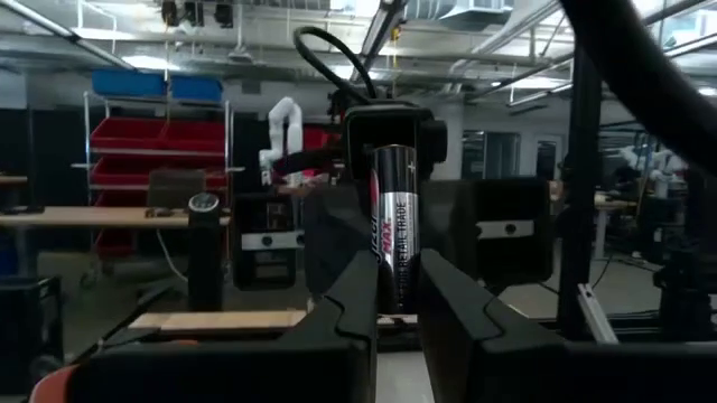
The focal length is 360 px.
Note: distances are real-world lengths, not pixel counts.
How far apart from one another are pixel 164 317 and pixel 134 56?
453.8 centimetres

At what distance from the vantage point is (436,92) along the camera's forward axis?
491.0cm

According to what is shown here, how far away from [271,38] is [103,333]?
3.316m

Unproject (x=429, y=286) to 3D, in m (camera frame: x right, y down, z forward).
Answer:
(0.016, 0.019, 0.086)

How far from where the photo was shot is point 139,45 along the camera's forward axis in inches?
162.49

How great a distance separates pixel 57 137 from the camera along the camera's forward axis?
129.35 inches

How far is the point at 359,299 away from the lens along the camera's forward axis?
0.073 m

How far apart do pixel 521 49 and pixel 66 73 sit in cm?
525.1

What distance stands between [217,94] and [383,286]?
3837 millimetres

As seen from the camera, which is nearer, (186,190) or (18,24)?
(186,190)

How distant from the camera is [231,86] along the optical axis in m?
4.465

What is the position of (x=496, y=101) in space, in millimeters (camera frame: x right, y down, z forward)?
(1819, -1391, 4846)

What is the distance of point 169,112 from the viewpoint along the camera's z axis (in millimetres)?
3436

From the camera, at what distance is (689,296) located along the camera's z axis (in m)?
0.637

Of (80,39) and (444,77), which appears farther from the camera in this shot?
(444,77)

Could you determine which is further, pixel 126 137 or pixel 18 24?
pixel 18 24

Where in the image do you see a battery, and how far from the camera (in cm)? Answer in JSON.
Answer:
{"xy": [393, 228], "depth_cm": 10.5}

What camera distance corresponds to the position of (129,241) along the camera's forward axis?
311.6 cm
